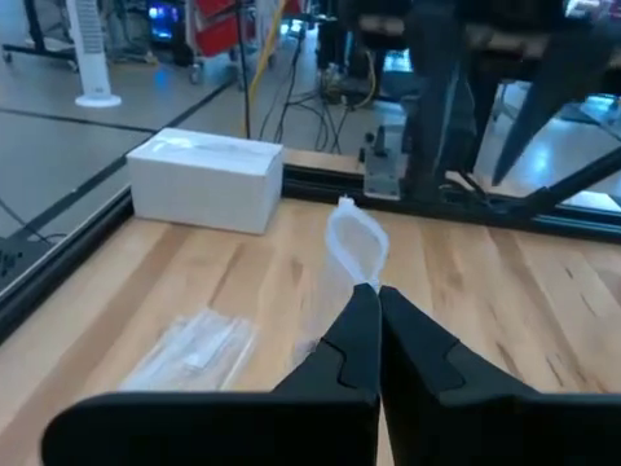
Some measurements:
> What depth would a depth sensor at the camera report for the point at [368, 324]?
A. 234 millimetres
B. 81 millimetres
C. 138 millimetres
B.
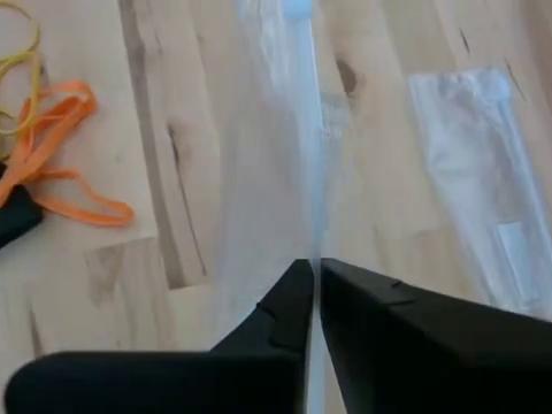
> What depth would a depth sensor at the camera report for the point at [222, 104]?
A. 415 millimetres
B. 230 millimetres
B.
